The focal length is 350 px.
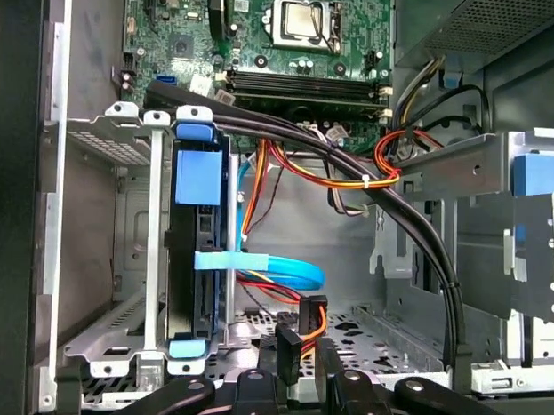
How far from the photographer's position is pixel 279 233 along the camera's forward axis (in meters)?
0.333

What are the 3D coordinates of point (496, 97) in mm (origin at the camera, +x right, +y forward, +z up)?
(217, 346, 109)

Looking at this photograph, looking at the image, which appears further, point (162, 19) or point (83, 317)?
point (162, 19)

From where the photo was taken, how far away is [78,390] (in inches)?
5.90

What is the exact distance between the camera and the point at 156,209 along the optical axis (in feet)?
0.562

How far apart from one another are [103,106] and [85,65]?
0.036 m

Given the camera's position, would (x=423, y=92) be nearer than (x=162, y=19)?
No

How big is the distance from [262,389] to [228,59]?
29.1cm

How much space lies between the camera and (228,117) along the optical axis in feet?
0.802

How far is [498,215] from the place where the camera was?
0.197 m

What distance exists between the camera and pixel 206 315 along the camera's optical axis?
0.573 feet

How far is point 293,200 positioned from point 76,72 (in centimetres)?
20.0

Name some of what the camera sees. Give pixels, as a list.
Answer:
- flat blue cable (277, 267)

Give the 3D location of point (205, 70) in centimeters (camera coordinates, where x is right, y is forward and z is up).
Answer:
(-6.3, 31.4, 12.2)

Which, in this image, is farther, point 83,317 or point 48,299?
point 83,317

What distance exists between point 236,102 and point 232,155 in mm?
131

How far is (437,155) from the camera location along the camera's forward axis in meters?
0.249

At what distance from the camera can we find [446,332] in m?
0.207
